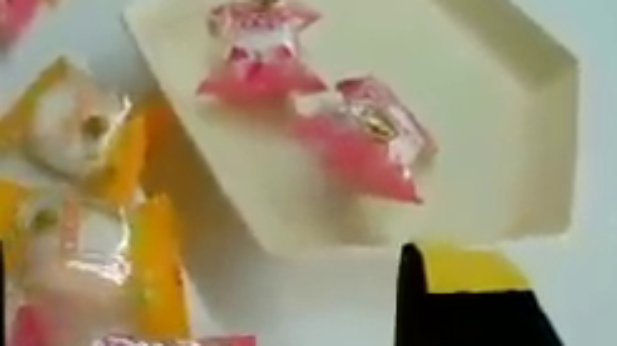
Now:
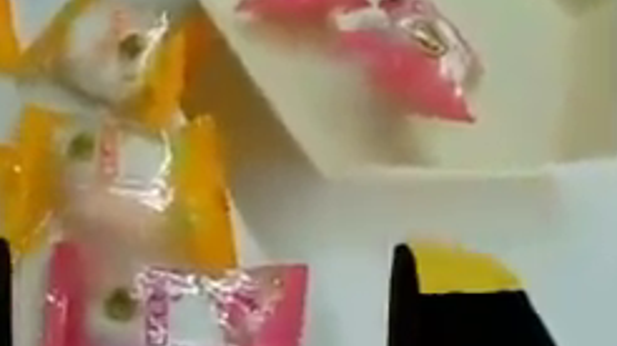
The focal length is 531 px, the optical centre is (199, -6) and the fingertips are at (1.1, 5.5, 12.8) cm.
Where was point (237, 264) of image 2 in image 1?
[189, 334]
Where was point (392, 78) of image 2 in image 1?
[343, 162]
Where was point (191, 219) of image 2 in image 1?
[147, 293]
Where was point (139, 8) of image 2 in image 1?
[103, 89]
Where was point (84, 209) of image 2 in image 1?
[45, 280]
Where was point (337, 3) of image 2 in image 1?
[294, 88]
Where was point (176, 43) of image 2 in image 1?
[138, 125]
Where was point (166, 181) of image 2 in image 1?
[124, 256]
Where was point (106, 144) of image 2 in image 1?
[68, 220]
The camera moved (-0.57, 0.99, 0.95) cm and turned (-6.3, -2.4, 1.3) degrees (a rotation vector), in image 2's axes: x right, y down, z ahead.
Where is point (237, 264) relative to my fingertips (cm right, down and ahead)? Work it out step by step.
Same point in image 1: (189, 334)
Lens distortion: too large to triangulate
Depth by eye ≈ 12.9 cm
Right of the camera ≈ 1.0 cm
Down from the camera ≈ 7.3 cm
Offset = (right, down, depth) - fingertips = (1.0, 7.3, 12.9) - (1.1, 5.5, 12.8) = (-0.1, 1.8, 0.1) cm
Between the fingers? maybe
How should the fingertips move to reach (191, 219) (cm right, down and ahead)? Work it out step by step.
Same point in image 1: (147, 293)
Lens distortion: too large to triangulate
Depth by eye ≈ 13.5 cm
Right of the camera ≈ -0.2 cm
Down from the camera ≈ 6.1 cm
Offset = (right, down, depth) - fingertips = (-0.2, 6.1, 13.5) - (1.1, 5.5, 12.8) = (-1.3, 0.6, 0.7) cm
Between the fingers? maybe
